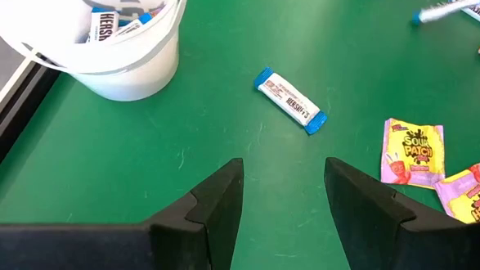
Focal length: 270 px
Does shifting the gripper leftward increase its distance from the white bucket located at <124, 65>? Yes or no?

No

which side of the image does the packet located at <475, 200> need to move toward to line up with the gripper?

Left

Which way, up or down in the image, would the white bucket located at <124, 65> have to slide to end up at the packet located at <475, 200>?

Down

